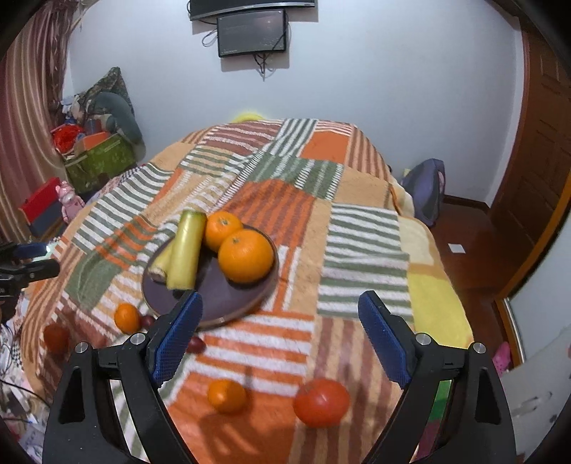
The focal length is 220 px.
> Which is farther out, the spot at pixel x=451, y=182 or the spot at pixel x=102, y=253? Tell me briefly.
the spot at pixel x=451, y=182
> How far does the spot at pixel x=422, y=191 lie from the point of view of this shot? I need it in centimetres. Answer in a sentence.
The spot at pixel x=422, y=191 sits about 115.8 cm away.
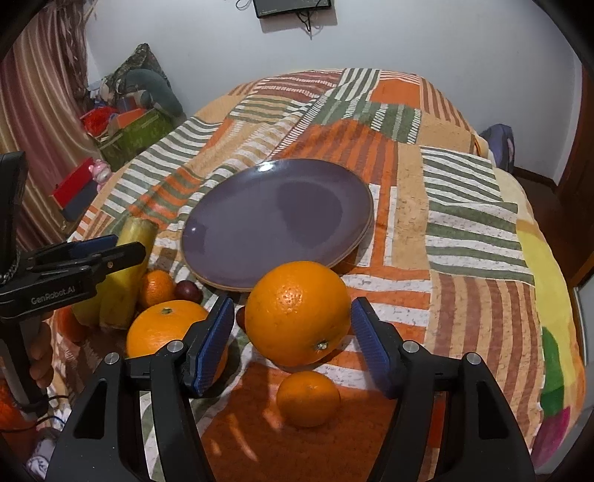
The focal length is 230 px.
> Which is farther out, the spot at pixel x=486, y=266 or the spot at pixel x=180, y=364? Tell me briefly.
the spot at pixel x=486, y=266
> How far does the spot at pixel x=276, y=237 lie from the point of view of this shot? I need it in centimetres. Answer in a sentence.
The spot at pixel x=276, y=237 sits about 21.3 cm away.
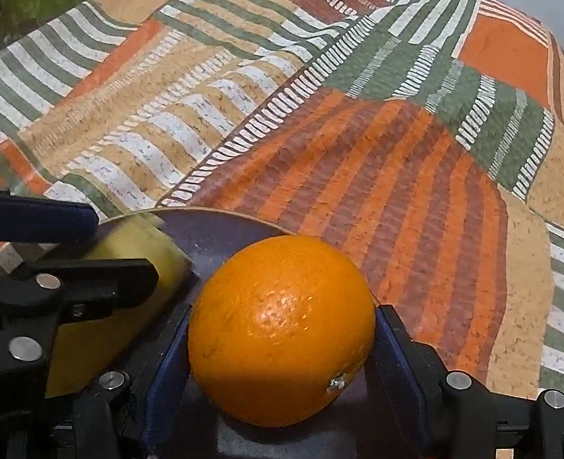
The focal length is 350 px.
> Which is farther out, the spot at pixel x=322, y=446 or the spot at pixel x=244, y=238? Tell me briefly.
the spot at pixel x=244, y=238
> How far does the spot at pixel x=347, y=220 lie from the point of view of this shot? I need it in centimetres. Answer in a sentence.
The spot at pixel x=347, y=220 sits about 18.1 cm away.
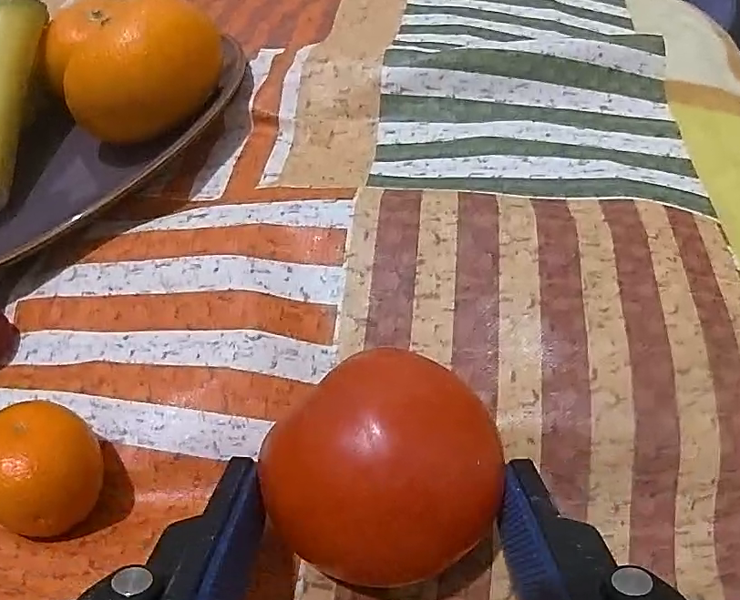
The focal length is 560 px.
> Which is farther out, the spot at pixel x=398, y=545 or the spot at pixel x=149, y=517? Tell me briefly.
the spot at pixel x=149, y=517
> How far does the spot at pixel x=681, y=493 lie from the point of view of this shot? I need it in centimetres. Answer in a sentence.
The spot at pixel x=681, y=493 sits about 11.8 cm away.
